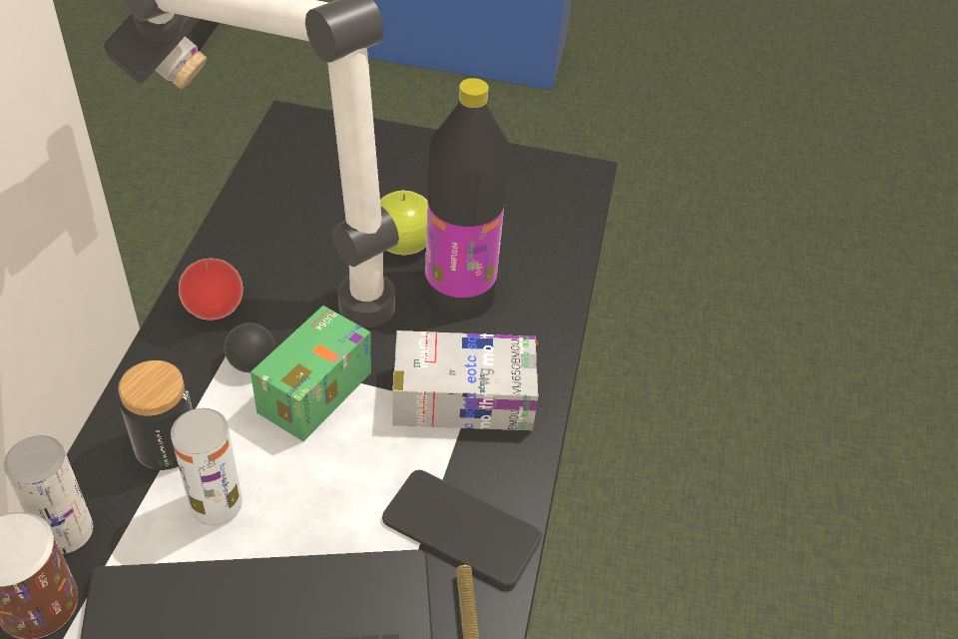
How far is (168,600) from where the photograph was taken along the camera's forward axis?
1.004 meters

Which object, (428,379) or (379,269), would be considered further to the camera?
(379,269)

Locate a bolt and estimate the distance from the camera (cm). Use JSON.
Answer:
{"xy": [467, 602], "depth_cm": 101.6}

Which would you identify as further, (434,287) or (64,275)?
(64,275)

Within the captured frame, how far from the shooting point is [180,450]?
981 millimetres

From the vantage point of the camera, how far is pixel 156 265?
244.7 centimetres

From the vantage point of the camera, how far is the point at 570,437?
86.10 inches

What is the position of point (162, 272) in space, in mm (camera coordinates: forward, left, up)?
(2433, 733, 110)

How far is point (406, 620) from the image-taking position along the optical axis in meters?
1.005

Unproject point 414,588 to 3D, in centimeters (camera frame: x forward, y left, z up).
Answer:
(102.8, 6.3, -26.3)

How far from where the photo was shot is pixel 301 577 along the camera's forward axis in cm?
102.8

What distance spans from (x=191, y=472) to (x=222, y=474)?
30mm

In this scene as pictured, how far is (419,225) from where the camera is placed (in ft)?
4.295

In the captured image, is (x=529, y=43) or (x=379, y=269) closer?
(x=379, y=269)

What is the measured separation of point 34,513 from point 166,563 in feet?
0.432

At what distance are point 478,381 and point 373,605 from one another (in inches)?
10.39

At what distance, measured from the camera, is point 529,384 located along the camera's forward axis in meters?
1.143

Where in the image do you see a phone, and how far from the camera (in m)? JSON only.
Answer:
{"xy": [463, 527], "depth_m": 1.081}

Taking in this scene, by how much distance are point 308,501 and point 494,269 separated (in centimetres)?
35.5
